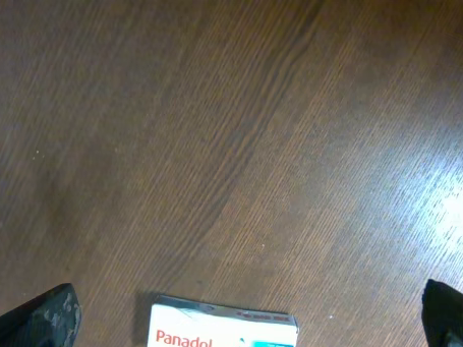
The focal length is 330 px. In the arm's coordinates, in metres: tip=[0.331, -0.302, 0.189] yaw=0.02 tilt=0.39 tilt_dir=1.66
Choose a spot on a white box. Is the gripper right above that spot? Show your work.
White box: at (204, 335)
Going straight down, the gripper lands at: (246, 213)
Offset right in the picture ≈ -0.033 m
Offset up in the picture ≈ -0.096 m
Picture right, in the arm's axes = (cos(yaw), sin(yaw)) = (cos(0.02), sin(0.02)) = (1.000, 0.020)
Picture up, in the arm's axes = (-sin(yaw), cos(yaw)) = (-0.020, 1.000)
Move = offset right × picture right + offset up × picture up = -0.033 × (1.000, 0.020) + (-0.096) × (-0.020, 1.000) = (-0.031, -0.097) m
New position = tip + move = (0.331, -0.302) + (-0.031, -0.097) = (0.300, -0.399) m
Length of the move = √((-0.031)² + (-0.097)²) = 0.102 m
Lined up (within 0.02 m)? 0.102 ≥ 0.02, so no
